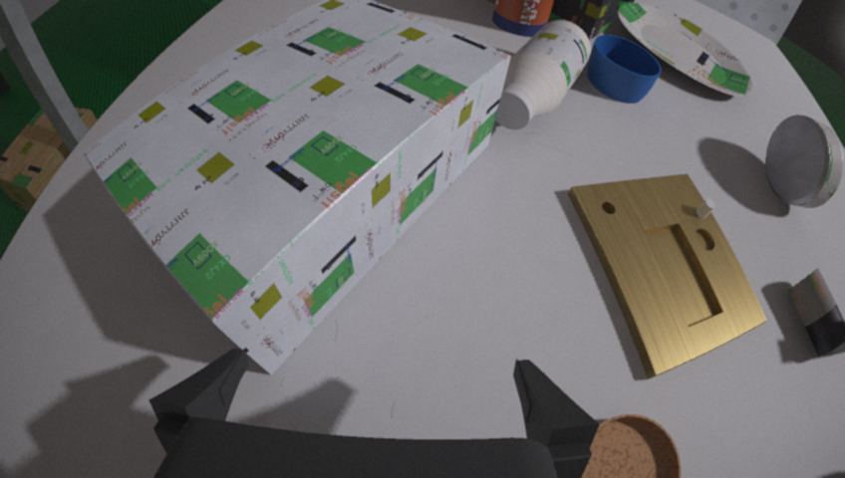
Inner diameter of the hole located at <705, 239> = 19 mm
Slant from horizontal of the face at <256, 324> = 90°
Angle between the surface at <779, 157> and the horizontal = 90°
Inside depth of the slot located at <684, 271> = 6 mm
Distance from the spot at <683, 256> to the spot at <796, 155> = 185 mm
